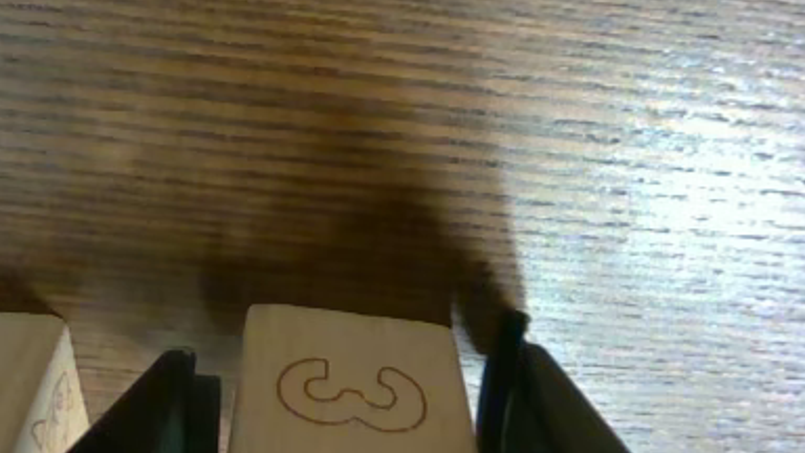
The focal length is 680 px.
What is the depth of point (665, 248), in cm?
9.1
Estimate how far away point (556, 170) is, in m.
0.09
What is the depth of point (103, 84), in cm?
8.1
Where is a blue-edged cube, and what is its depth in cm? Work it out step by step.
Pixel: (346, 416)
Opposite edges: (235, 405), (469, 421)
Size in the image = √((469 − 235)² + (421 − 405)²) = 235 px
Real size ≈ 2.9 cm
Distance = focal length × real size ÷ size in the image = 680 × 2.9 ÷ 235 = 8.4 cm
